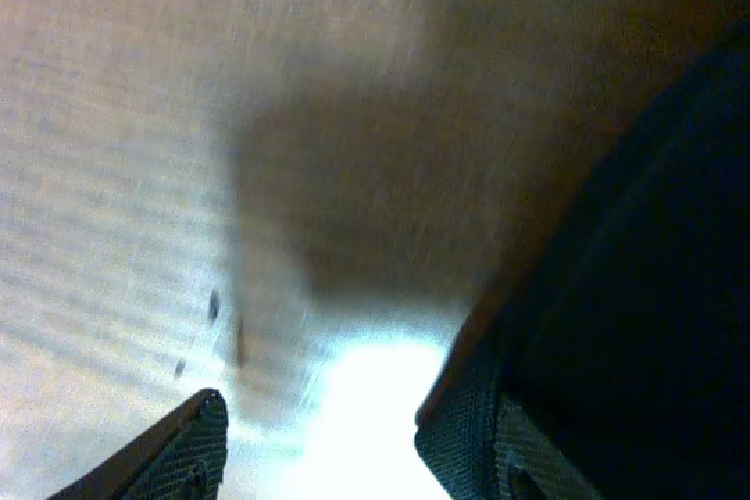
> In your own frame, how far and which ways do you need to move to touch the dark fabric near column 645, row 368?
right 6.2 cm; up 1.0 cm; forward 0.2 cm
